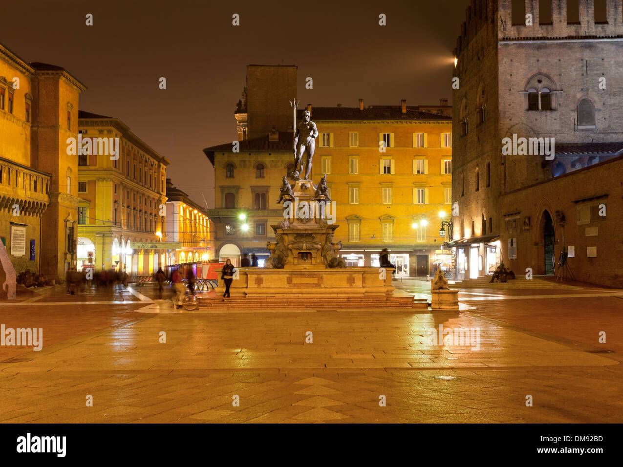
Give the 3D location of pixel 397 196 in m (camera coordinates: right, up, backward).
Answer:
(8.85, 3.83, -55.90)

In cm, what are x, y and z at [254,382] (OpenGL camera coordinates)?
(-72, -190, -695)

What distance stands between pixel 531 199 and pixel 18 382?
3044 cm

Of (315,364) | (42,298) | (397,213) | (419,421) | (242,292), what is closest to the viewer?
(419,421)

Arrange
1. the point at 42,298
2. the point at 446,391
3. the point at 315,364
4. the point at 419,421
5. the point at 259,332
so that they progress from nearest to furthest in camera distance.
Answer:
1. the point at 419,421
2. the point at 446,391
3. the point at 315,364
4. the point at 259,332
5. the point at 42,298

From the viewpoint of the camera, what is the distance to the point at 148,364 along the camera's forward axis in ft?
27.3

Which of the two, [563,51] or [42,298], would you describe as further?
[563,51]

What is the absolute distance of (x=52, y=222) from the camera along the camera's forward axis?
42.0 m

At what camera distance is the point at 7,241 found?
116ft

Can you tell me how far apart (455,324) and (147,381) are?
859 centimetres

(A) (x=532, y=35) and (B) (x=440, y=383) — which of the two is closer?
(B) (x=440, y=383)

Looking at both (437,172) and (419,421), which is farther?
(437,172)

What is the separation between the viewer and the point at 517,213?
1330 inches

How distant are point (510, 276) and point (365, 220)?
24.8 metres

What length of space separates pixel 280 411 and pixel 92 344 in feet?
20.5

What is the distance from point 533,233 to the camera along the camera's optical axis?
1250 inches

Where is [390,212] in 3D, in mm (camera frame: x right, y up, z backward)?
(8029, 2171, -55744)

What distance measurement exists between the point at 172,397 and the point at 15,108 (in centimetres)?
4182

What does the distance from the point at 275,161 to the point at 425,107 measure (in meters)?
25.6

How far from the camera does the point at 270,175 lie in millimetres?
56643

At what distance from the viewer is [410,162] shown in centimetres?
5625

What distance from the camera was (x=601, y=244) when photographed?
25.7 m

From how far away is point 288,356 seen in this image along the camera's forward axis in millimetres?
8890
